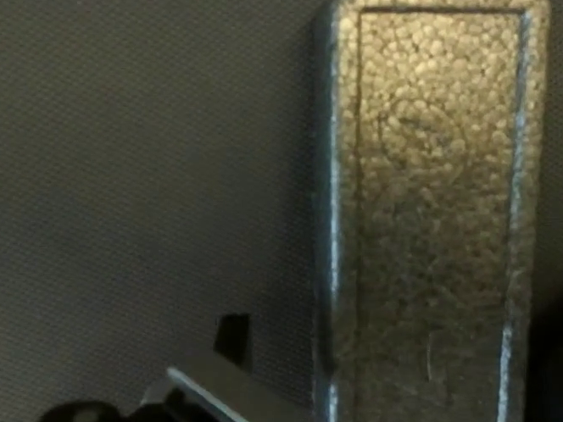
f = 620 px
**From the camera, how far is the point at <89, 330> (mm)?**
162

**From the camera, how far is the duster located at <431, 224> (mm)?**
140

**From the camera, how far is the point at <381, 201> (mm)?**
139

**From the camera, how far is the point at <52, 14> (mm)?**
149

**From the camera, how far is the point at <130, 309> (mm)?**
162

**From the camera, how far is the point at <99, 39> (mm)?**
151

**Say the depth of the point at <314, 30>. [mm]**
151

